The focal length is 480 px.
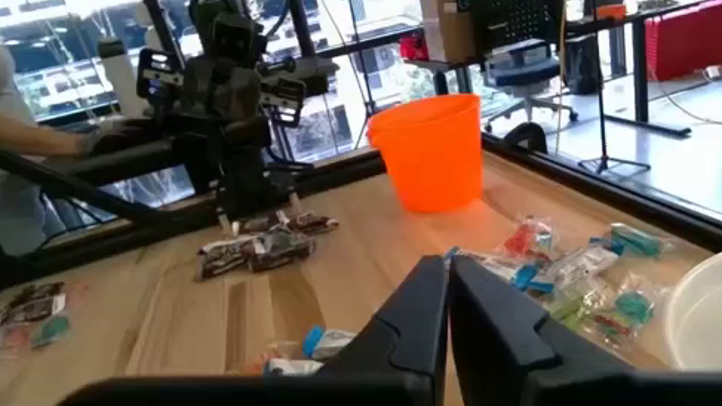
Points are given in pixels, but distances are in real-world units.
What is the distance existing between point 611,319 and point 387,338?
329 mm

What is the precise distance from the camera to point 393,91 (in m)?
3.571

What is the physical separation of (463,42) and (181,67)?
2089 mm

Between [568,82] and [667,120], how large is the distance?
0.919 m

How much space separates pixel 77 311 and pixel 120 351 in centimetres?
14.5

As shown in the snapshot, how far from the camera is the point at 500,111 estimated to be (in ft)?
12.792

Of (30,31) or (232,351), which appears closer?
(232,351)

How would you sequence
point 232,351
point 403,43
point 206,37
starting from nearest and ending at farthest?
point 232,351, point 206,37, point 403,43

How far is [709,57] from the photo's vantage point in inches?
155.58

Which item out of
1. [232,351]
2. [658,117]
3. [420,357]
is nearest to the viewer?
[420,357]

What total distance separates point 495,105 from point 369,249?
11.977 feet

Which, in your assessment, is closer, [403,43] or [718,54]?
[403,43]

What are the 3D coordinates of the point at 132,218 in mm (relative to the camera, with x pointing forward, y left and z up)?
(735, 330, -22)

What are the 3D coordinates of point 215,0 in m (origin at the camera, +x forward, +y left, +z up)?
(0.606, 0.177, 0.250)

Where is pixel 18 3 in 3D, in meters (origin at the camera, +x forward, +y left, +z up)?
(3.239, 2.169, 1.272)

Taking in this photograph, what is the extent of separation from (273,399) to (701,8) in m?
5.063

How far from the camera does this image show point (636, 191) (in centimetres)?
47.9

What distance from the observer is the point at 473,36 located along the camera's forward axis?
2.414m

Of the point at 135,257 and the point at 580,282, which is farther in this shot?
the point at 135,257

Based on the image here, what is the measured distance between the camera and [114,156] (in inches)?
47.08

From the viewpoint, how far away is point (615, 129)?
3.236 metres

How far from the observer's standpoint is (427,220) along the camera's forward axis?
576 mm

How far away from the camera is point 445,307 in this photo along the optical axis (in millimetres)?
79
